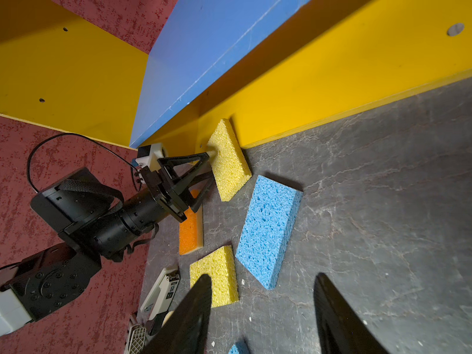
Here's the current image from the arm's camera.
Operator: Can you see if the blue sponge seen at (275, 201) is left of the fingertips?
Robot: no
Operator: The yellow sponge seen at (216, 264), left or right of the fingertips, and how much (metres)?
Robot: 0.070 metres left
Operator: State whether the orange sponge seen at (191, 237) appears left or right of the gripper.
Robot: left
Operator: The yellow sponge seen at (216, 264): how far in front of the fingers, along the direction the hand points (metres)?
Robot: about 0.164 metres
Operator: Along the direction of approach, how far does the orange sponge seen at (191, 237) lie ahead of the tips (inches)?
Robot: about 9.3 inches
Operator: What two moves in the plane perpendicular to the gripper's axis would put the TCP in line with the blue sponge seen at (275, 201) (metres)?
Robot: 0.021 metres right, 0.058 metres down
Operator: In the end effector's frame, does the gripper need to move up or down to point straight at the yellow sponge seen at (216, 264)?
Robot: down
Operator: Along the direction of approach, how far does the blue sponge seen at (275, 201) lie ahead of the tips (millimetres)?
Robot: about 155 millimetres
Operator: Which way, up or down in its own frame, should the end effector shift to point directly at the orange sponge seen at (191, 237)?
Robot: down
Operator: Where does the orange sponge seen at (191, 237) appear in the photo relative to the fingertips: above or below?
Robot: above
